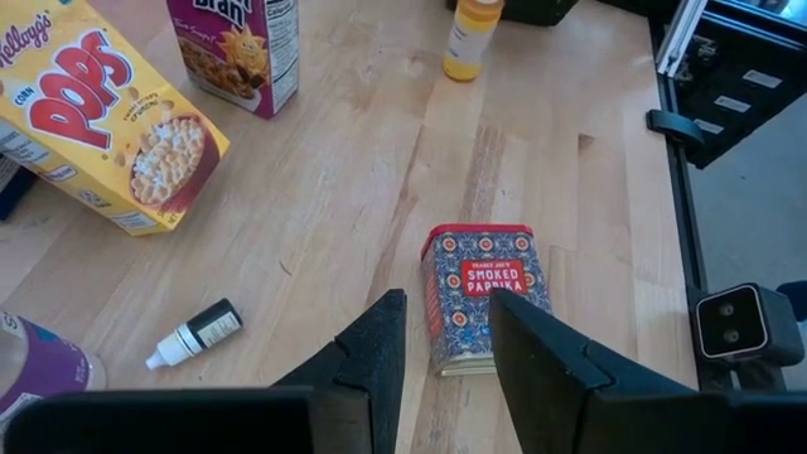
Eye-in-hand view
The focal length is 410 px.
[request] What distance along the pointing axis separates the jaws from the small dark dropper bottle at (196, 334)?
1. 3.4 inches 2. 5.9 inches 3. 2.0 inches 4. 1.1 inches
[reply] 1. 3.4 inches
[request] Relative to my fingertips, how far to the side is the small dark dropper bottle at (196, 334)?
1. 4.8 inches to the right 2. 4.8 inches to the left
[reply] 2. 4.8 inches to the left
